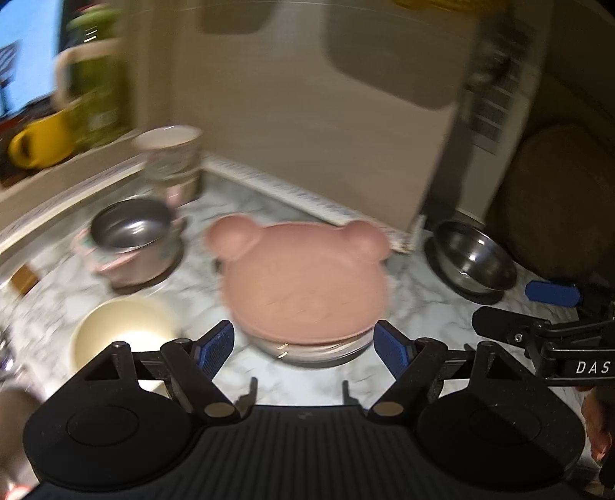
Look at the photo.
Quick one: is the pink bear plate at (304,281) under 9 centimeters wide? No
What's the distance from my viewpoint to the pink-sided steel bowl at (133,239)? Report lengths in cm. 35.9 centimeters or so.
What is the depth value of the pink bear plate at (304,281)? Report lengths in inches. Close to 14.5 inches.
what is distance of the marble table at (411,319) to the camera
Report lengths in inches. Maybe 15.4 inches.
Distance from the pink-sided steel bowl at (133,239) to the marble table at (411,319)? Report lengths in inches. I get 16.4 inches.
